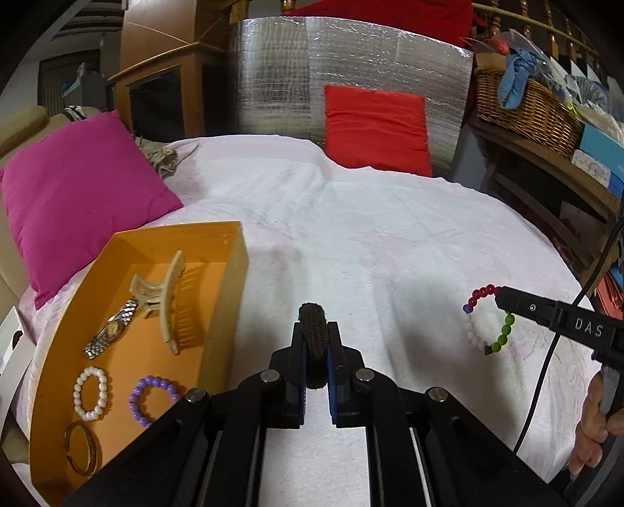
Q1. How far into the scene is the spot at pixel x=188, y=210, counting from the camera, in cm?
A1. around 44.0 cm

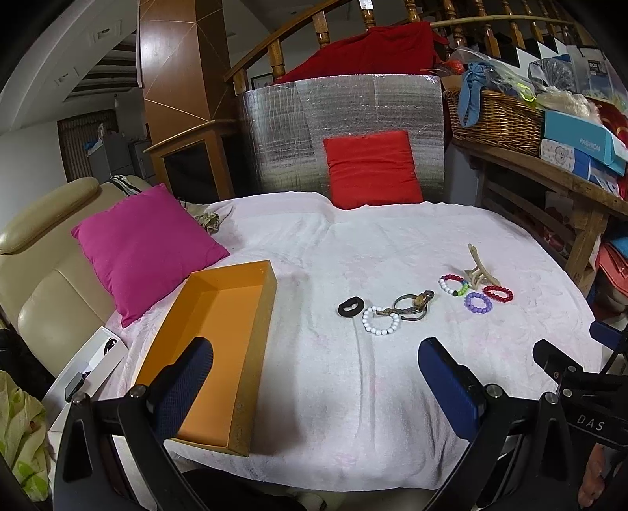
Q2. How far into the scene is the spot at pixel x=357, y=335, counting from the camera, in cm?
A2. around 37.6 cm

